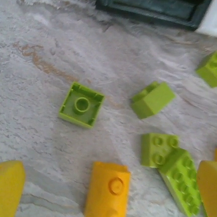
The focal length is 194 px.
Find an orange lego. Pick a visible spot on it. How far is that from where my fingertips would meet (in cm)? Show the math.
Where the fingertips would meet: pixel (110, 171), depth: about 9.3 cm
Orange lego: pixel (108, 187), depth: about 15.3 cm
Forward = object depth - fingertip depth = 15.3 - 9.3 = 6.0 cm
Right of the fingertips: about -0.1 cm
Down from the fingertips: about 3.6 cm
Total distance = sqrt(forward^2 + right^2 + down^2) = sqrt(6.0^2 + (-0.1)^2 + 3.6^2) = 7.0 cm
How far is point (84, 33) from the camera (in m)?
0.211
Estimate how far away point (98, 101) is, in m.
0.180
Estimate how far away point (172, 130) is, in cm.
21.4
